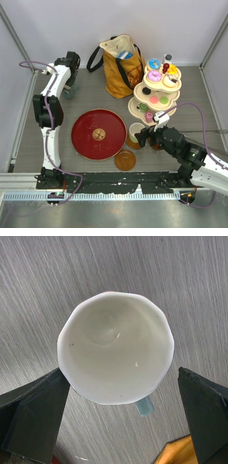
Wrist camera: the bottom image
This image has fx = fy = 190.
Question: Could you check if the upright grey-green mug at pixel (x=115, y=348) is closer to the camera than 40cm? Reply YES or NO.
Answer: YES

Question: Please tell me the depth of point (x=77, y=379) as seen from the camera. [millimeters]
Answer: around 131mm

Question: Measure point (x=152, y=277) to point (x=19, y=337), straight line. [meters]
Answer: around 0.177m

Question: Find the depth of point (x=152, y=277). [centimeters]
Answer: around 23.1cm

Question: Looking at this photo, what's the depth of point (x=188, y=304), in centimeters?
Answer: around 24.8cm

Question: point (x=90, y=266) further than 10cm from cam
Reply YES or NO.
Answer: YES

